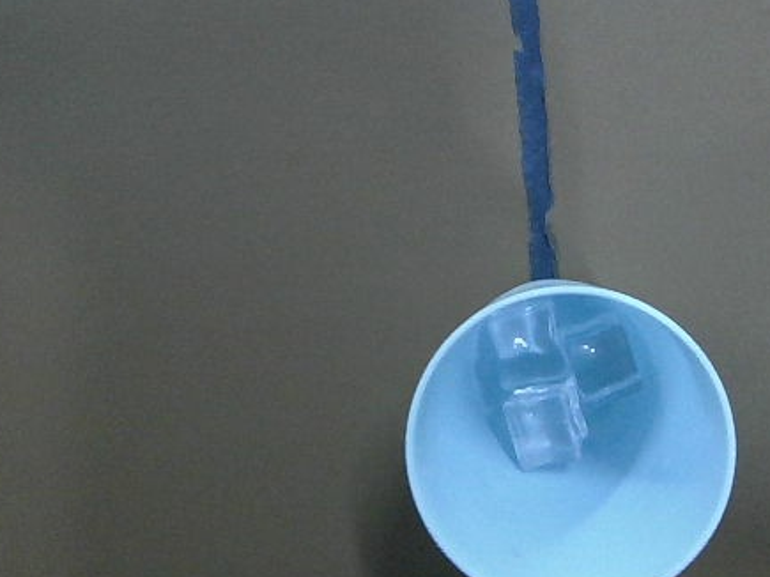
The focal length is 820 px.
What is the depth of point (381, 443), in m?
0.275
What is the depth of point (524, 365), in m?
0.262
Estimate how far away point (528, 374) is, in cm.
26.2
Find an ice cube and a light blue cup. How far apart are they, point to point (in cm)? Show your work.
Ice cube: pixel (544, 415), depth ≈ 26.2 cm
Light blue cup: pixel (586, 535), depth ≈ 22.0 cm
Difference in the image plane ≈ 2.2 cm
Depth difference = 26.2 - 22.0 = 4.2 cm
Total distance = √(difference in the image plane² + depth difference²) = √(2.2² + 4.2²) = 4.7 cm
